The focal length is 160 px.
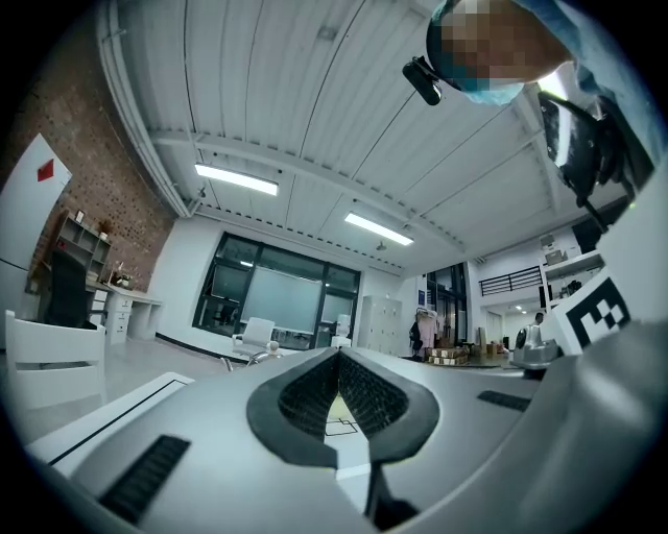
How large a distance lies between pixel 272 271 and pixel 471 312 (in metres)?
8.329

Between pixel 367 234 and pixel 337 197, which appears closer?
pixel 337 197

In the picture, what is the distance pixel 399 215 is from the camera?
2143 millimetres

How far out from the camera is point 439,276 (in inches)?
230.95

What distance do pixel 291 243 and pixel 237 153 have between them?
2207 millimetres

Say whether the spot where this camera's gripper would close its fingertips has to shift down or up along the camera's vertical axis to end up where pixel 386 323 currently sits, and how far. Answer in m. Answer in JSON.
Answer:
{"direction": "down", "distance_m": 1.175}

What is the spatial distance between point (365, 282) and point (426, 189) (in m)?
2.633

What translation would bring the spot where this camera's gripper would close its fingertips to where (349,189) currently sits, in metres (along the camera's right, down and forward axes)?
(0.145, -1.070, 1.763)

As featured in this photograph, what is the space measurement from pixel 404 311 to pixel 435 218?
2786 millimetres

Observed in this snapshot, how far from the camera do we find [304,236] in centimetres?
357.0

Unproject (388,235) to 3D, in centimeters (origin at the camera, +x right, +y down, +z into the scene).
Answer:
(81.0, -53.5, 237.9)

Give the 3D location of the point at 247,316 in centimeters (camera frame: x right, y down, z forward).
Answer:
(-187.1, 99.6, 299.1)

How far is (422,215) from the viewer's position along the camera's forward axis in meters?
2.329

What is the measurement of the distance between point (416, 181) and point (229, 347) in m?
4.221

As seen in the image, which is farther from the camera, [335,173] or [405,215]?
[405,215]

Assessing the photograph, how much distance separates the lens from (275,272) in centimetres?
349.8

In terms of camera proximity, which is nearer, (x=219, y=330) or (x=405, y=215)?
(x=405, y=215)

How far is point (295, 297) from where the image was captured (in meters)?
3.539

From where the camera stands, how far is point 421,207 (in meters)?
2.186

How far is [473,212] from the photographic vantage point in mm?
1967

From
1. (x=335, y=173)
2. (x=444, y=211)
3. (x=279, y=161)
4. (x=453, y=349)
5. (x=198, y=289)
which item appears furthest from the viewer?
(x=453, y=349)

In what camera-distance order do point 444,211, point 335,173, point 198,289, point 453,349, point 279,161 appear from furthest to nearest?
point 453,349
point 198,289
point 444,211
point 335,173
point 279,161

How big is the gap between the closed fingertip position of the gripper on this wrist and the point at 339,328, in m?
3.217

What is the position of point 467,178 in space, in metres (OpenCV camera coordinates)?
(1.648, -1.150, 1.505)

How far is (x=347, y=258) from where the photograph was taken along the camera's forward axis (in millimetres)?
3871

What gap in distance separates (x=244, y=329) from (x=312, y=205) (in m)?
2.799

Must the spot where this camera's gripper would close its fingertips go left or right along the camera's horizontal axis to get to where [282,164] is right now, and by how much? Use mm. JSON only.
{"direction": "left", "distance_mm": 656}
